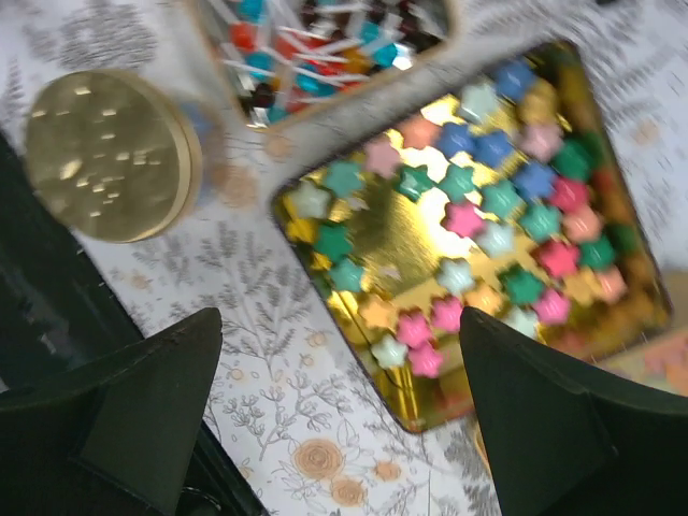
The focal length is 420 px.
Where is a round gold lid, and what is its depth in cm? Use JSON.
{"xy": [109, 160], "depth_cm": 20.2}
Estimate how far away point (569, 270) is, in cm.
25.9
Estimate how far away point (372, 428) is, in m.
0.326
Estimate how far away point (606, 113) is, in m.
0.251
